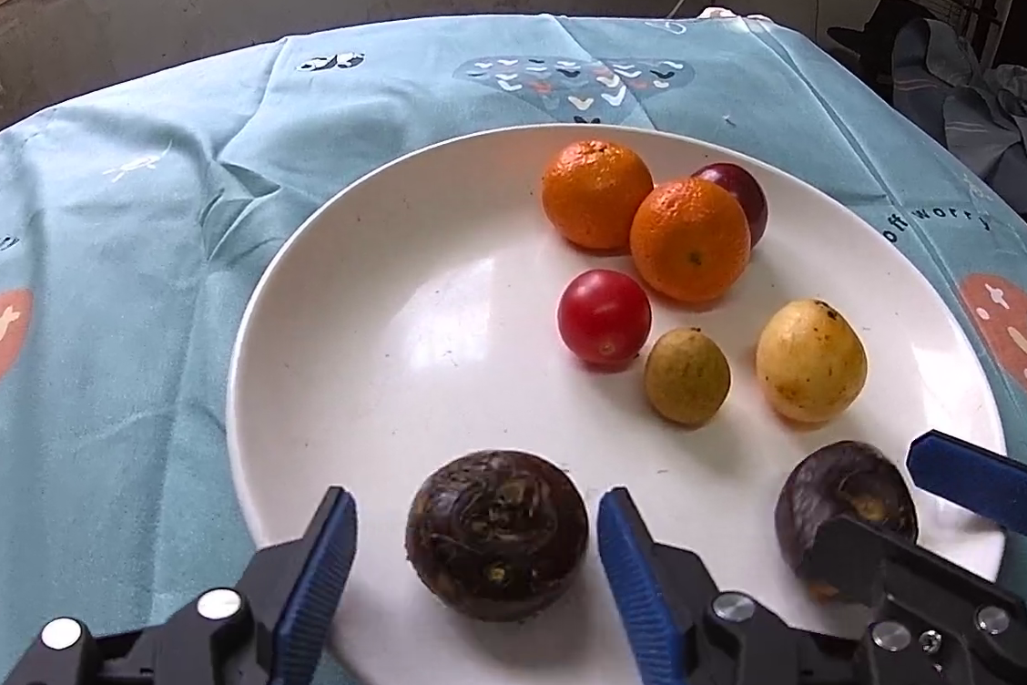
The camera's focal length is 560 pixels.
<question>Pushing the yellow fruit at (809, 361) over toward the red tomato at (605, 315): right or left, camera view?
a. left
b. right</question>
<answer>a.</answer>
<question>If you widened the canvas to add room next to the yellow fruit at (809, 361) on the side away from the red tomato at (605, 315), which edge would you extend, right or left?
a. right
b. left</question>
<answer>a.</answer>
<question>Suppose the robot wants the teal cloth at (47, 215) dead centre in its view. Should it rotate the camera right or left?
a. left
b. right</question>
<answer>a.</answer>
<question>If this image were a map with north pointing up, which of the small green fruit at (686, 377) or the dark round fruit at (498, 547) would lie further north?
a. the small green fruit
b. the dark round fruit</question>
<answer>a.</answer>
